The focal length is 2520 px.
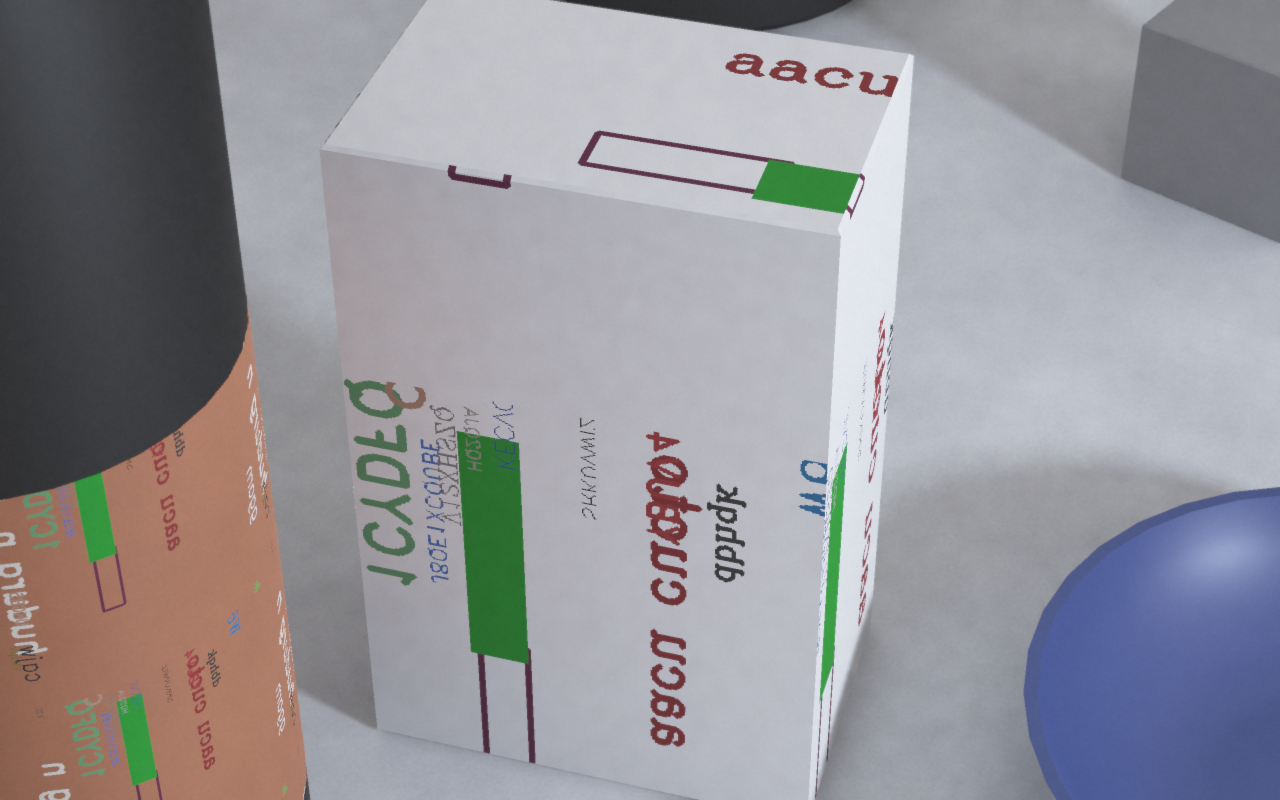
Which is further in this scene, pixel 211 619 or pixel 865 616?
pixel 865 616

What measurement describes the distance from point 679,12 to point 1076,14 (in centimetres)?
13.0

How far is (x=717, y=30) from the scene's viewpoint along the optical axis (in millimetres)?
502

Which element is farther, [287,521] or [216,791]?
[287,521]

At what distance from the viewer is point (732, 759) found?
54.2 centimetres

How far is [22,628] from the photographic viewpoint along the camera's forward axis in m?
0.416

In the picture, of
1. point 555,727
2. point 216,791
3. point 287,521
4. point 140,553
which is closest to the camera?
point 140,553

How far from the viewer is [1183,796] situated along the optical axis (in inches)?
21.63

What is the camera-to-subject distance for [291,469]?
64.1 cm

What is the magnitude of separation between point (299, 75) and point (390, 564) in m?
0.291

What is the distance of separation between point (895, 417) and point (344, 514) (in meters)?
0.145

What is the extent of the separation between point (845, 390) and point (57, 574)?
0.158 meters

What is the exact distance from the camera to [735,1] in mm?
793

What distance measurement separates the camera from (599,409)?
0.491 metres

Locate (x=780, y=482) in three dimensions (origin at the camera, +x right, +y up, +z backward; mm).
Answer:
(27, -16, -489)

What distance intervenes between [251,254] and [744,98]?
0.869 feet

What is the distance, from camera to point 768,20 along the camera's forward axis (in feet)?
2.625

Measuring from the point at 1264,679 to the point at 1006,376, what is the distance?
4.93 inches

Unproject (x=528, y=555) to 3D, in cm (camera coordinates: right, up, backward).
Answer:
(-2.3, -3.2, -52.2)

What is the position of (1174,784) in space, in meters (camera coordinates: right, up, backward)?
(0.117, -0.084, -0.552)

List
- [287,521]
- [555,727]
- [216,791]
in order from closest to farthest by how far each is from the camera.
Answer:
[216,791], [555,727], [287,521]

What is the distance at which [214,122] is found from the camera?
40.1 centimetres

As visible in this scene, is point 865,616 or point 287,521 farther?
point 287,521
